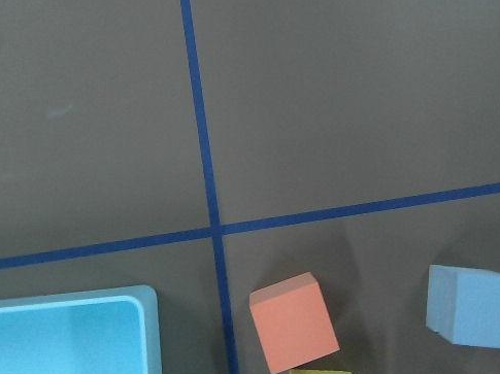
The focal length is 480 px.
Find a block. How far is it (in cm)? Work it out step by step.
Location: (289, 309)
Opposite edges: (258, 334), (327, 311)
Apparent size = sqrt((327 - 258)^2 + (334 - 311)^2) = 73 px
Actual size ≈ 6.2 cm
Depth = focal length * actual size / apparent size = 480 * 6.2 / 73 = 40.8 cm
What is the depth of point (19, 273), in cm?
47.3
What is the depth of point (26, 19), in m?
0.497
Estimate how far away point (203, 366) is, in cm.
46.5
